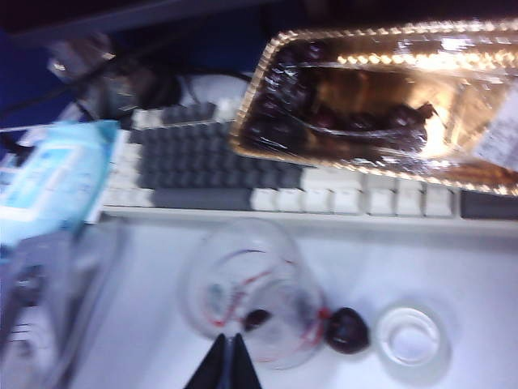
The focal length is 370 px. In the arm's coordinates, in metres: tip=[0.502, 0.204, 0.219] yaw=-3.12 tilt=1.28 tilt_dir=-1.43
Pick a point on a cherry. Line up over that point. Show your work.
Cherry: pixel (347, 329)
Where the gripper would land: below the image
Error right in the image ~ 0.002 m
Error up in the image ~ 0.060 m
Image right, in the arm's axes = (cos(yaw), sin(yaw)) = (cos(-3.12), sin(-3.12)) = (-1.000, -0.022)
Image up, in the arm's axes = (-sin(yaw), cos(yaw)) = (0.022, -1.000)
Move = error right * image right + error up * image up = 0.002 * (-1.000, -0.022) + 0.060 * (0.022, -1.000) = (-0.001, -0.060) m
Target = tip + move = (0.502, 0.204) + (-0.001, -0.060) = (0.501, 0.144) m
Length of the move = sqrt((-0.001)**2 + (-0.060)**2) = 0.060 m
Lined up to begin with (within 0.02 m)? 0.060 >= 0.02, so no
